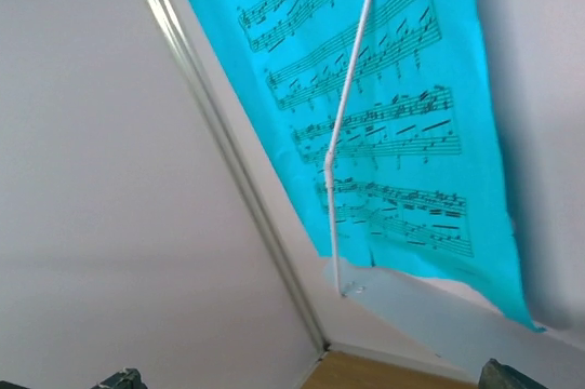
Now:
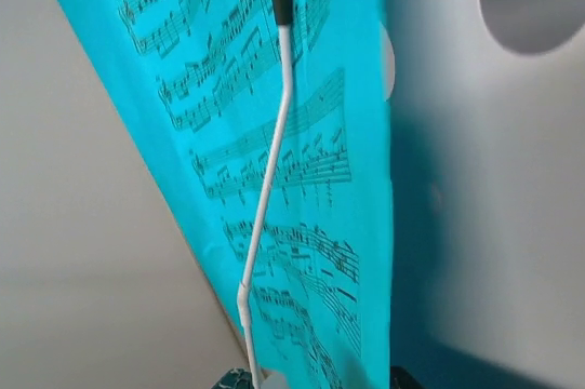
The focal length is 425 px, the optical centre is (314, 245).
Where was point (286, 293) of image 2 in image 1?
[349, 179]
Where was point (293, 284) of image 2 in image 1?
[360, 165]
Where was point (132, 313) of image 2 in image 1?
[189, 244]
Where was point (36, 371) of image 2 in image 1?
[114, 290]
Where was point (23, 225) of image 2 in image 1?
[95, 163]
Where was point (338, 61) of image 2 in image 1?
out of view
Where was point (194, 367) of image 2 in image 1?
[244, 295]
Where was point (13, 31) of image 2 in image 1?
out of view
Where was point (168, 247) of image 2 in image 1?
[217, 185]
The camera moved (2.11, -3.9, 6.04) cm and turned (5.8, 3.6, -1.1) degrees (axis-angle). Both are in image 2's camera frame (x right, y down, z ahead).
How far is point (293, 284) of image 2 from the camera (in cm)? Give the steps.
Match in image 1: (360, 165)
Lens distortion: small
Without the rotation = (360, 165) rotated by (-5.8, -3.6, 1.1) degrees = (334, 210)
Shift in y = 210 - 284 = -74 px
Pixels from centre = 210 - 245 = -35 px
Depth = (focal length × move down - pixels from centre × move ahead) / shift = (425 × (-3.9) - (-35) × 6.04) / (-74) = (-1657.5 - (-211.4)) / (-74) = -1446.1 / (-74) = 19.5 cm
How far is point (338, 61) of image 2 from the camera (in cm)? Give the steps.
Match in image 1: out of view, so can't triangulate
Depth by eye ≈ 8.4 cm
